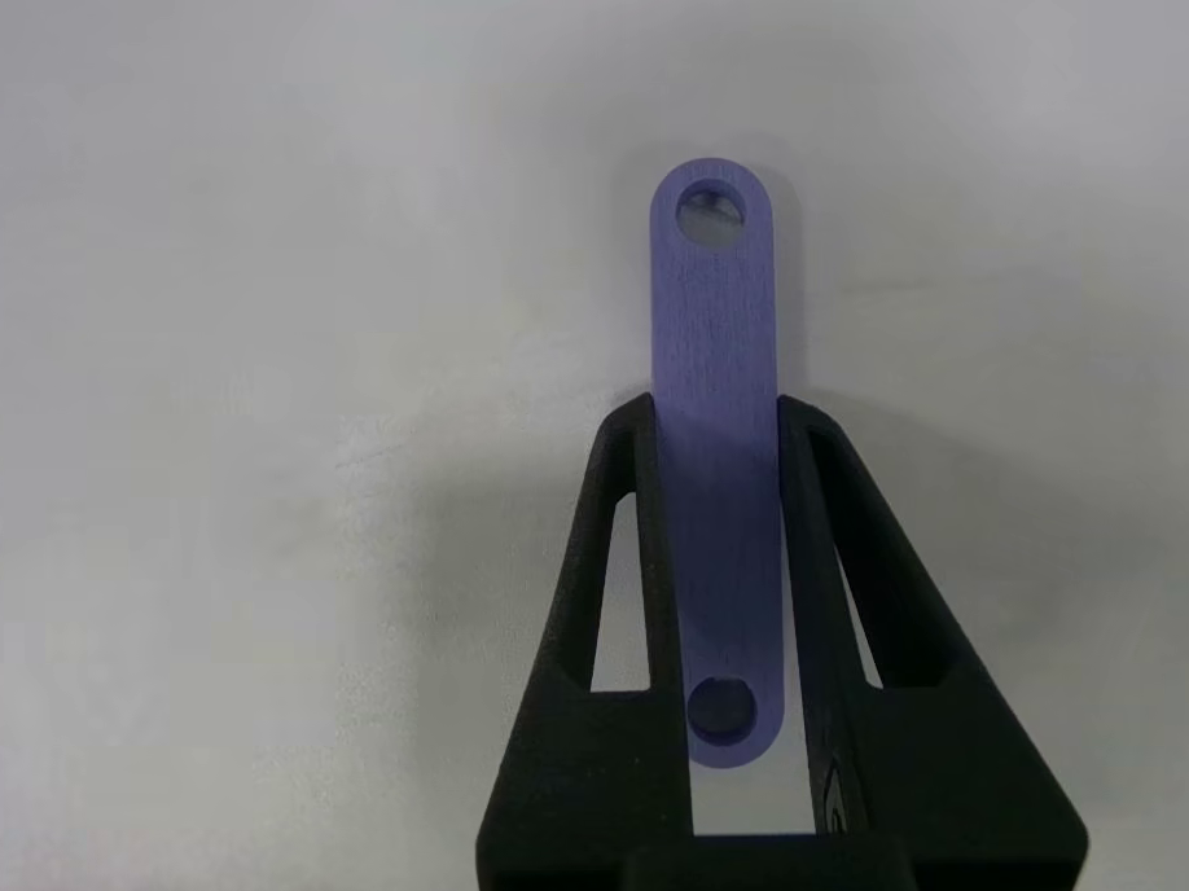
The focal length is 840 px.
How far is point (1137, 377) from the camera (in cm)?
13.0
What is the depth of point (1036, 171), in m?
0.131
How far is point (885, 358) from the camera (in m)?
0.130
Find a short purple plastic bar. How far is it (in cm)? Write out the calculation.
Pixel: (710, 280)
Edge pixels: (708, 158), (726, 767)
Size in the image = √((726 − 708)² + (767 − 158)²) = 609 px
Real size ≈ 8.8 cm
Depth = focal length × real size / size in the image = 840 × 8.8 / 609 = 12.1 cm
